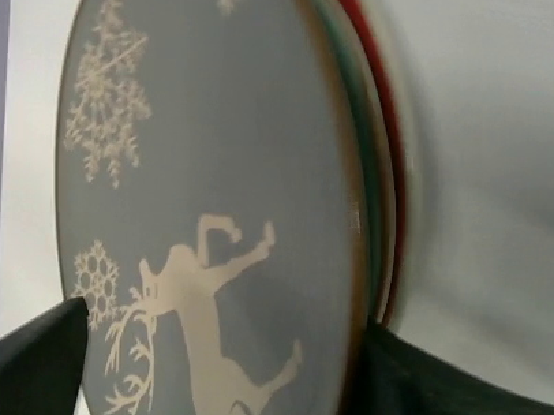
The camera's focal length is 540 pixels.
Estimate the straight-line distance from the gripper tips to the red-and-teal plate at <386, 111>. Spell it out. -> Eight centimetres
